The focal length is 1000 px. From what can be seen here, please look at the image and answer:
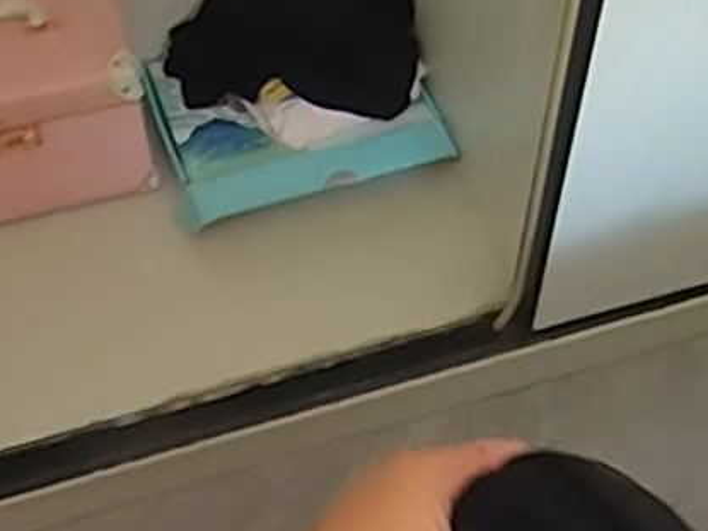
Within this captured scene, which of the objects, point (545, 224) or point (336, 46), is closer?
point (545, 224)

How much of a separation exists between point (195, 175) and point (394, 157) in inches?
9.99

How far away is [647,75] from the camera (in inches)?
41.57

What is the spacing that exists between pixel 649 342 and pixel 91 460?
0.671m

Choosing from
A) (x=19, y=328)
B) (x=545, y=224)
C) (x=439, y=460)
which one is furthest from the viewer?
(x=19, y=328)

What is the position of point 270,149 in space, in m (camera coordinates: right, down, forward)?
(-0.108, -0.150, 1.284)

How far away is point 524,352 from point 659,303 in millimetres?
175

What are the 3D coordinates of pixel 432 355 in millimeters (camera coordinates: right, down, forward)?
(91, 105, 1168)

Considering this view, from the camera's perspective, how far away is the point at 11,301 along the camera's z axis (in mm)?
1270

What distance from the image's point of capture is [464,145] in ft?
4.267

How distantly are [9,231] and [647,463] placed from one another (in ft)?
2.723

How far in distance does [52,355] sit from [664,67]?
0.815 meters

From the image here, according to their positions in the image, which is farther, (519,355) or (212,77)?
(212,77)

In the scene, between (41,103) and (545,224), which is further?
(41,103)

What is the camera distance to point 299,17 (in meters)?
1.329

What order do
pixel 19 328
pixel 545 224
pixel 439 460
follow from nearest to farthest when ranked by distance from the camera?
1. pixel 439 460
2. pixel 545 224
3. pixel 19 328

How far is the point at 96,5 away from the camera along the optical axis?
3.921 feet

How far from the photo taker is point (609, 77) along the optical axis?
1.047 meters

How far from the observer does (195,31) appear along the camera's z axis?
1.354 m

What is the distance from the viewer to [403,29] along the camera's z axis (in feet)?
4.314

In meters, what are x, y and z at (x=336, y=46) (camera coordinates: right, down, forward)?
(-0.023, -0.290, 1.319)

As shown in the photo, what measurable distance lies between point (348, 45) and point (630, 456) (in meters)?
0.625

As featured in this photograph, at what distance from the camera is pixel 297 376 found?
3.728ft
